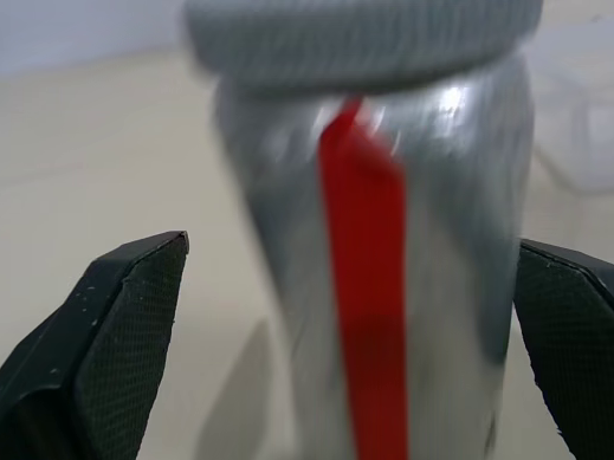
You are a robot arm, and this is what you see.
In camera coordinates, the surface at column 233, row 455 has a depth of 13.4 cm.
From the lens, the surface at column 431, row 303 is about 6.7 cm away.
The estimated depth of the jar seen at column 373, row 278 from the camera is 6.3 cm.
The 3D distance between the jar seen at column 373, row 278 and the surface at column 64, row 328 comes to 4.2 cm.
